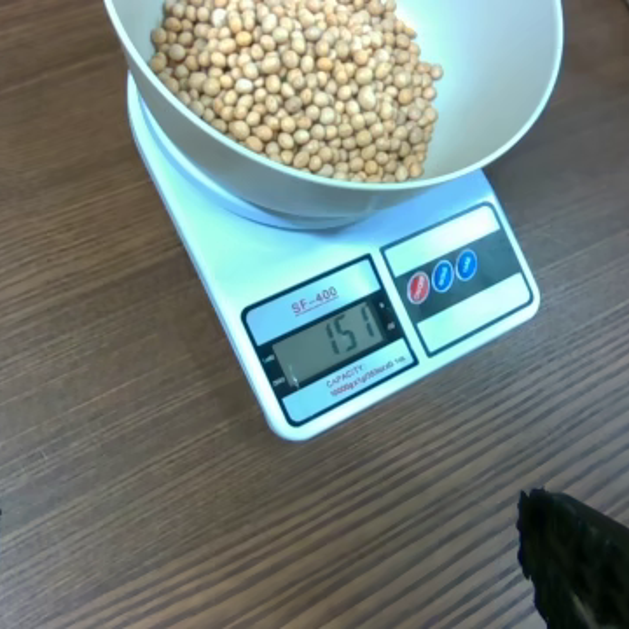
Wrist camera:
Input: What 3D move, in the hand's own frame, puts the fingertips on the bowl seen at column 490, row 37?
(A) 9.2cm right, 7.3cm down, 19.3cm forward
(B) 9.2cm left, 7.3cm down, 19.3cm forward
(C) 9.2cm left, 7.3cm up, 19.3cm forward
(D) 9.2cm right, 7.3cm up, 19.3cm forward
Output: (D)
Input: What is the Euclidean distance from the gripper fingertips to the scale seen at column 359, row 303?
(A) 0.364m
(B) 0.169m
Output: (B)
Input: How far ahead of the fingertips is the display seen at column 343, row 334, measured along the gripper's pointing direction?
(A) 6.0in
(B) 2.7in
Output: (A)
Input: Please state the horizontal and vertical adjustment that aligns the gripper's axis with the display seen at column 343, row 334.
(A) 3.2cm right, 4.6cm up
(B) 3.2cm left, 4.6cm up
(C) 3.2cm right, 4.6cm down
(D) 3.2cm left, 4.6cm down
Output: (C)
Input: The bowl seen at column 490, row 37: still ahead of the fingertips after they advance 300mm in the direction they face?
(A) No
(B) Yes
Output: (A)
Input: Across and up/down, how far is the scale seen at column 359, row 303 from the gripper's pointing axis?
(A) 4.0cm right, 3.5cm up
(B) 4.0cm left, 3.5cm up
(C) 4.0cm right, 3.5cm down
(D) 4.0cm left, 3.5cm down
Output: (C)
